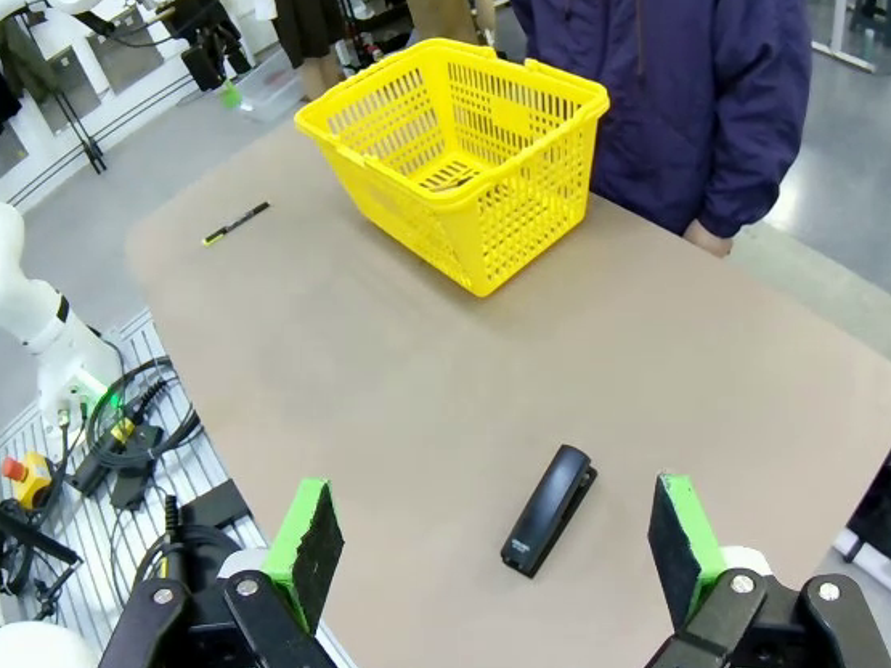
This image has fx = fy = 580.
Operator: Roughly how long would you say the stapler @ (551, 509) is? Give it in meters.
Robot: It measures roughly 0.115 meters.
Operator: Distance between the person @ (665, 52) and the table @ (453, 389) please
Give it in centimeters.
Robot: Straight line: 46.0 centimeters.
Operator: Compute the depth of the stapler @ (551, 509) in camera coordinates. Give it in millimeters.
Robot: It's roughly 470 millimeters from the lens.
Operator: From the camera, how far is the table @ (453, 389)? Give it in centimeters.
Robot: Approximately 62.8 centimeters.
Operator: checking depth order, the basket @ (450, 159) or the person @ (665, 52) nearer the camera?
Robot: The person is closer.
